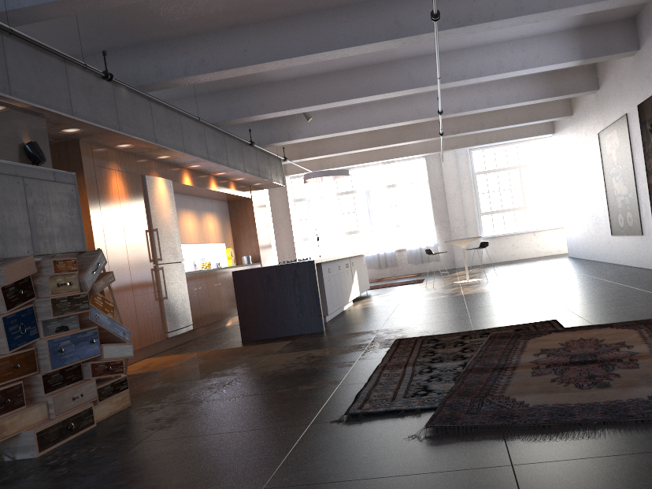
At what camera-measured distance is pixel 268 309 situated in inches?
368

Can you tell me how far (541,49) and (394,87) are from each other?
2381mm

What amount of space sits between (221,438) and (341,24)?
593 centimetres

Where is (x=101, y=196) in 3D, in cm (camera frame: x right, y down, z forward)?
(-268, -57, 846)

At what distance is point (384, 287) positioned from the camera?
17405mm

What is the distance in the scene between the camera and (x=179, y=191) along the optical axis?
12.1 meters

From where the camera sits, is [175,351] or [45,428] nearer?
[45,428]

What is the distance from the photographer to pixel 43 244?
6261 millimetres

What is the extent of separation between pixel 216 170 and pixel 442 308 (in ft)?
15.5

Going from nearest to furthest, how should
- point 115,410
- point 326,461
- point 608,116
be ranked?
point 326,461 < point 115,410 < point 608,116

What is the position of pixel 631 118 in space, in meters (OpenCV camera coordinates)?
(5.15, -2.13, 11.64)

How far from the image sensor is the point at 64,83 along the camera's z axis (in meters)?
7.03

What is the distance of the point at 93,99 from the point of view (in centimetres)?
758

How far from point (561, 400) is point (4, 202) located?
4.58m

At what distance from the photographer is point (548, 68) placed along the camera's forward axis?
1116 cm

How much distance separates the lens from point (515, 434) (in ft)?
11.0

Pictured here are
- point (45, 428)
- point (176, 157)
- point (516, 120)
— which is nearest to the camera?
point (45, 428)

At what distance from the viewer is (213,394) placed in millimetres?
5723

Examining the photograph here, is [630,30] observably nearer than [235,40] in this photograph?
No

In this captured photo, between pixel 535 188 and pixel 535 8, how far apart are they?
14730mm

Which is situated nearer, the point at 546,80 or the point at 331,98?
the point at 331,98

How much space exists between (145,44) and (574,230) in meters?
12.9

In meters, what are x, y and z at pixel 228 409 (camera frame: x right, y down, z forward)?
(-0.69, 1.18, 4.98)
